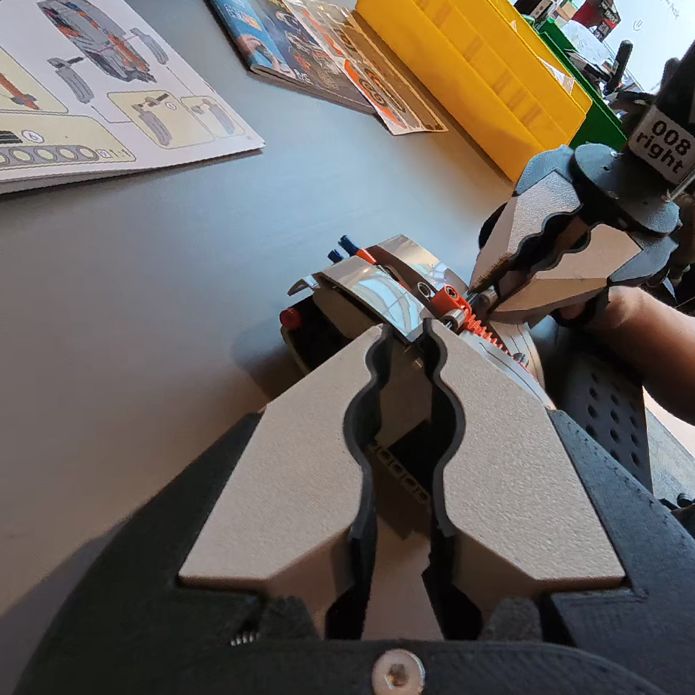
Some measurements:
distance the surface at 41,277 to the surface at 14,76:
4 in
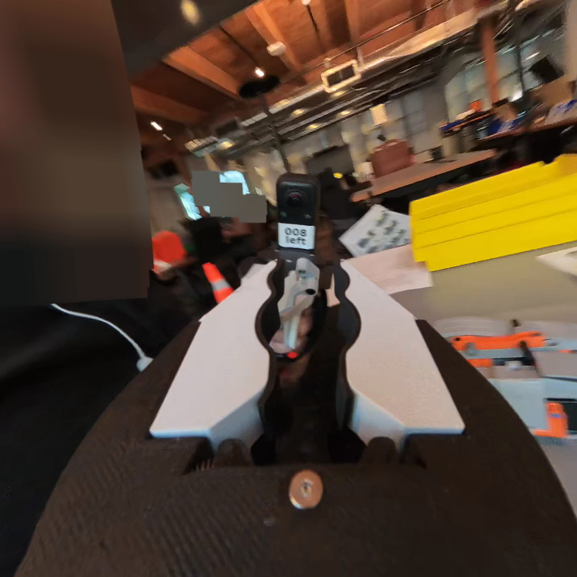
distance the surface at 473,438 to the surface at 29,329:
11 in
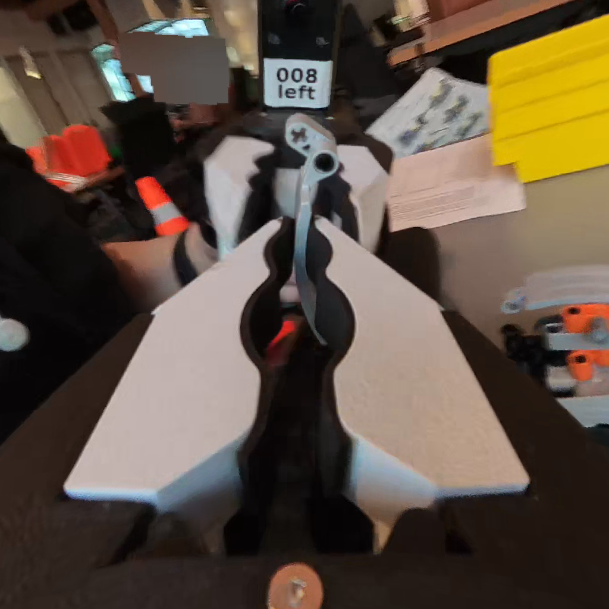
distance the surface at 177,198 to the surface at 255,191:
100 in
